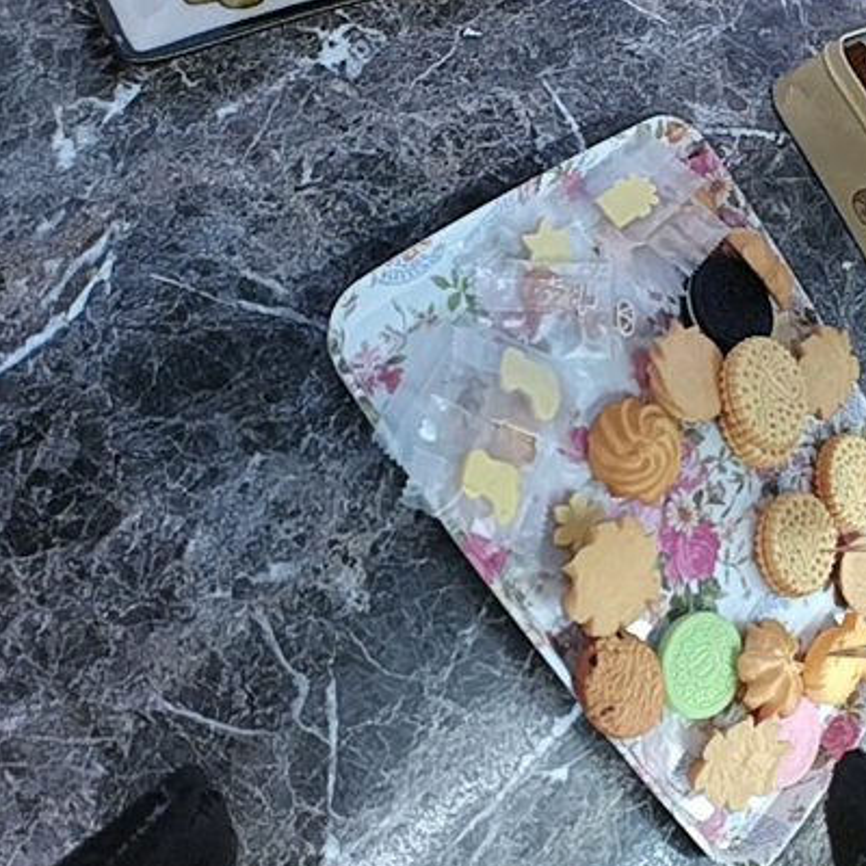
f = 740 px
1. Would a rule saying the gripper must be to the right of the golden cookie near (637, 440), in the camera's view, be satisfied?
no
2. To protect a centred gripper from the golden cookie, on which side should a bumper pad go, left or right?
right
